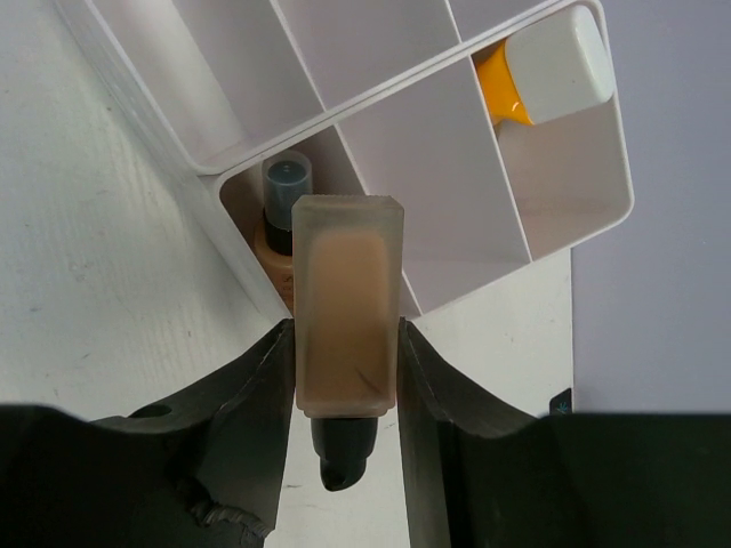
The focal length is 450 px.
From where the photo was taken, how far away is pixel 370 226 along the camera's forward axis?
13.2cm

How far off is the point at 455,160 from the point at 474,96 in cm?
3.1

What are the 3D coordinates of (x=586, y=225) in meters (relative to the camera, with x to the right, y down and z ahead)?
(0.103, -0.026, 0.207)

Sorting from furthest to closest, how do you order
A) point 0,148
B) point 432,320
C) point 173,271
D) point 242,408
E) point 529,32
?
point 432,320 > point 173,271 > point 0,148 > point 529,32 > point 242,408

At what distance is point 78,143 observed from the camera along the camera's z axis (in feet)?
0.66

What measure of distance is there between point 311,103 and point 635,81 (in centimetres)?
28.1

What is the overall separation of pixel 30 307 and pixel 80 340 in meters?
0.03

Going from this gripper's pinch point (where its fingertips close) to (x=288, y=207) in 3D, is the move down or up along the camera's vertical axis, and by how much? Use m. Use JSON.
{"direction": "up", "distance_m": 0.046}

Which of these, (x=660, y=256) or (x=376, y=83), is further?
(x=660, y=256)

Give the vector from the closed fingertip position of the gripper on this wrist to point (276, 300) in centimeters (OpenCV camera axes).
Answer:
(-3.1, -0.8, 3.9)

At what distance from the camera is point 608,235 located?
37.2 centimetres

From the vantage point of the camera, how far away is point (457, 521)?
0.06 metres

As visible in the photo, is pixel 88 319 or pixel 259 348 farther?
pixel 88 319

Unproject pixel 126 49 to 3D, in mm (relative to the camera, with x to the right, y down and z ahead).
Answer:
(-109, -106, 202)

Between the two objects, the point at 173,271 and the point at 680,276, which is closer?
the point at 173,271

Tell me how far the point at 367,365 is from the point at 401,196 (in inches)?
4.59

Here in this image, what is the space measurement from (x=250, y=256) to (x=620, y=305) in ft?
1.09

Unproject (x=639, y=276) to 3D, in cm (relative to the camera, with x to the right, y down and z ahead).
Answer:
(22.2, -0.3, 36.0)

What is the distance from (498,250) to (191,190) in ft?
0.46

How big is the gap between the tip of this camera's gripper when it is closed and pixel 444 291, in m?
0.07

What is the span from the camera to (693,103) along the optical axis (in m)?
0.30

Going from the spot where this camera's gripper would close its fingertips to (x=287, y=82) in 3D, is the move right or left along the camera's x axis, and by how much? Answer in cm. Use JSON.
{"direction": "left", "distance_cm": 2.3}

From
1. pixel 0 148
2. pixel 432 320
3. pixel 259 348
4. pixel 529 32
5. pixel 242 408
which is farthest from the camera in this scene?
pixel 432 320

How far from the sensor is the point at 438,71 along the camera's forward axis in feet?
0.56

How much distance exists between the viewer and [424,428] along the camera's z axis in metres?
0.07

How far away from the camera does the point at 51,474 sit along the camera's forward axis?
1.48 inches

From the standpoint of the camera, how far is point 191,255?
233mm
